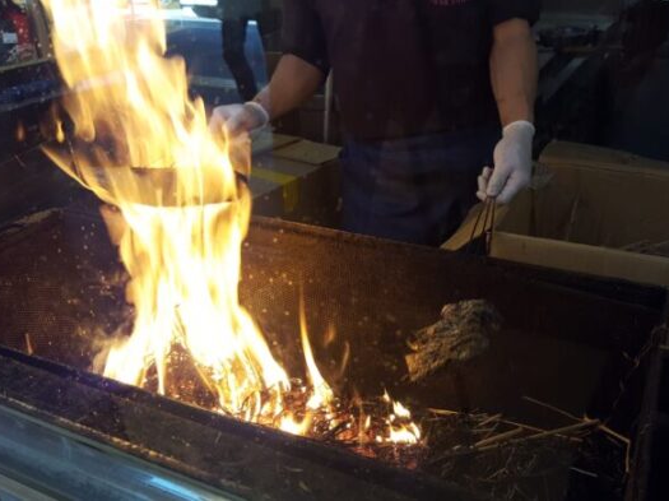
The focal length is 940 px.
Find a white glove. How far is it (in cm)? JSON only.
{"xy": [509, 163], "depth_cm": 207.4}
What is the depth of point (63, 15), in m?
2.727
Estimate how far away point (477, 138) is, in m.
2.505
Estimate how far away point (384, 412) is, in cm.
207.7
